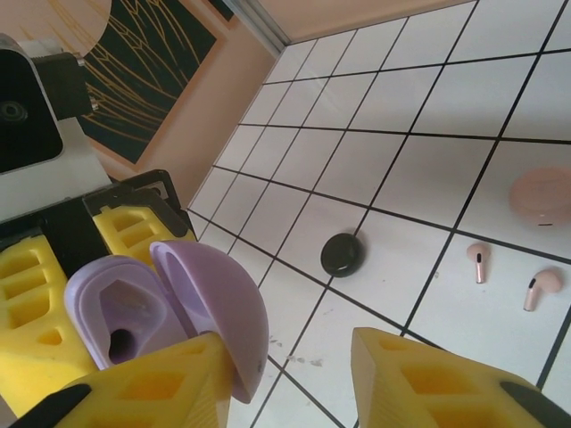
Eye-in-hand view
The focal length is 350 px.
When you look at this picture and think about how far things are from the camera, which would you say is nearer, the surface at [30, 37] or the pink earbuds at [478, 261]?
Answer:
pink earbuds at [478, 261]
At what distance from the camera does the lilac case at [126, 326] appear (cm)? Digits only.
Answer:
8.9
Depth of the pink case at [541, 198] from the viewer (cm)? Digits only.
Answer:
26.8
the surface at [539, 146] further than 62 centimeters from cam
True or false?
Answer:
false
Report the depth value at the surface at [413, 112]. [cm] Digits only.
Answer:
41.8
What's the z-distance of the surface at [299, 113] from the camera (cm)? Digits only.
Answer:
58.7
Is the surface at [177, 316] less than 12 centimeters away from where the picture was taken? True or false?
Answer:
true
